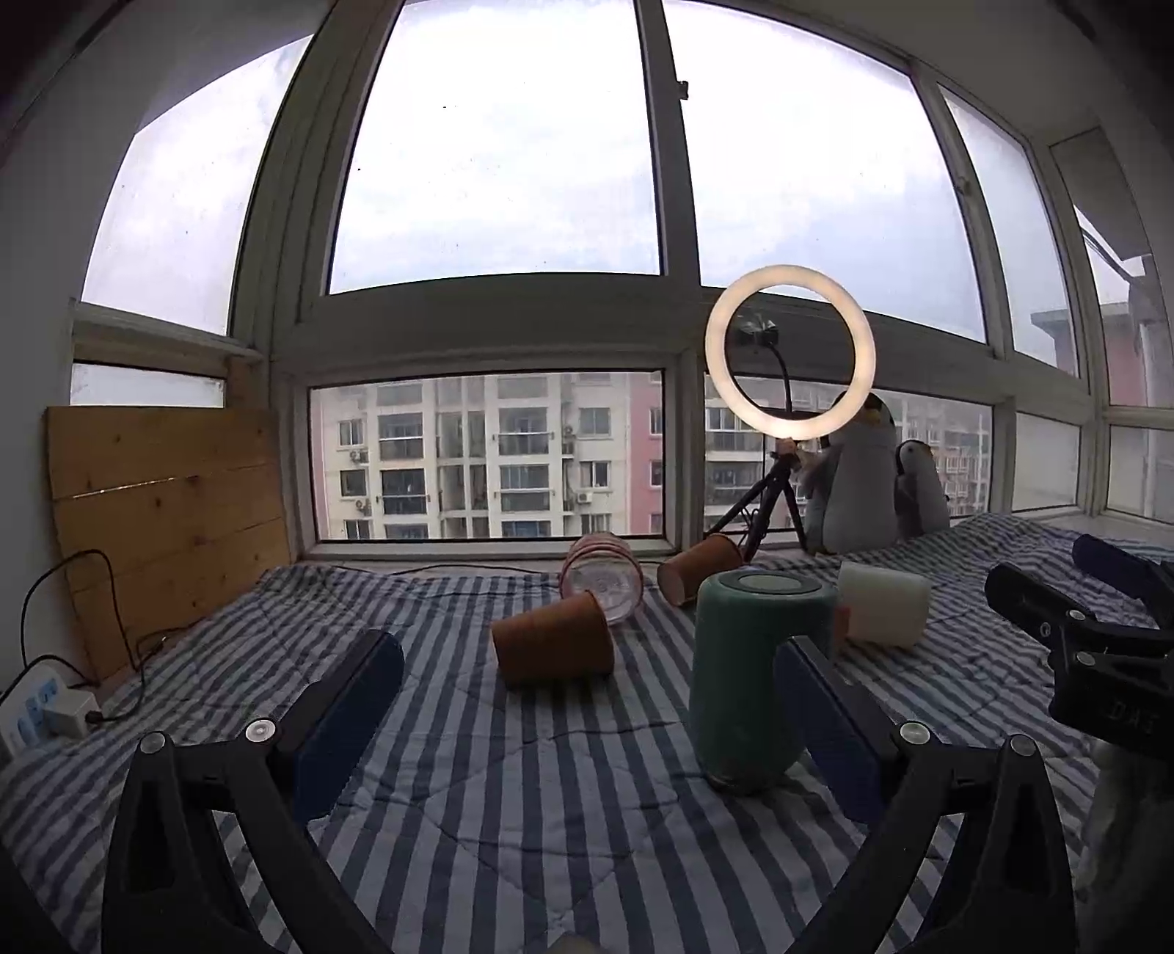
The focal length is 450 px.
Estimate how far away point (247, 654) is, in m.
0.327
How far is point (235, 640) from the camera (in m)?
0.348
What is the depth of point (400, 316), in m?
0.639
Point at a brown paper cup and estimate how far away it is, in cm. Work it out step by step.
Pixel: (560, 641)
Edge pixels: (496, 653), (608, 630)
Apparent span = √((608 − 496)² + (653 − 630)²) = 114 px
Actual span ≈ 8.5 cm
Distance from the camera = focal length × actual span ÷ apparent span = 450 × 8.5 ÷ 114 = 33.6 cm
